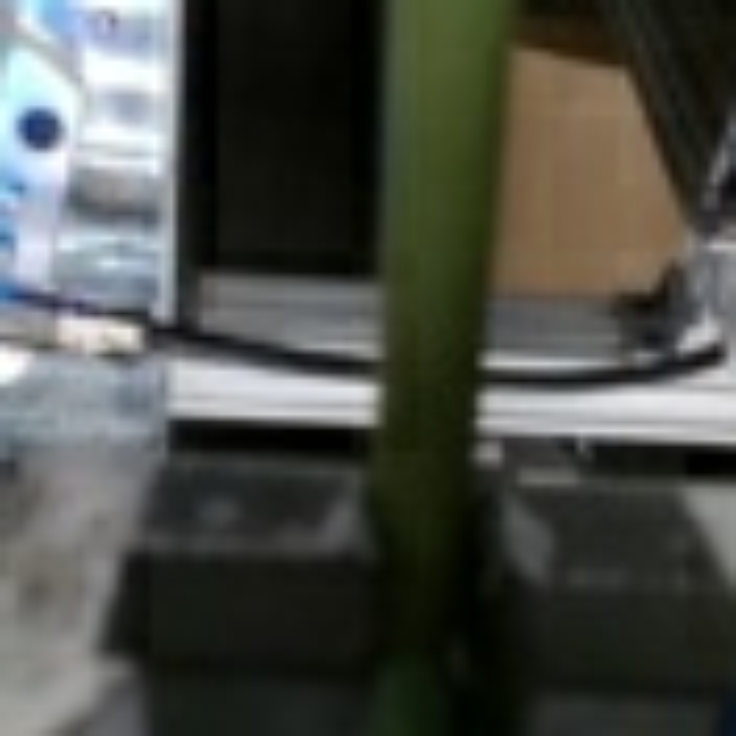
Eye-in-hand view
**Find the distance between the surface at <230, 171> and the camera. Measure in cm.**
173.7 centimetres

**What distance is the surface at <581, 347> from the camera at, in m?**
0.604 metres

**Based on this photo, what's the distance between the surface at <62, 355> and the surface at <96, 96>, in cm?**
12.5 centimetres

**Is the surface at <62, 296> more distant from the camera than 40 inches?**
nope

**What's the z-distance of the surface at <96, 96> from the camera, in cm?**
45.9 centimetres

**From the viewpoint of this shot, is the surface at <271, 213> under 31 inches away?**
nope

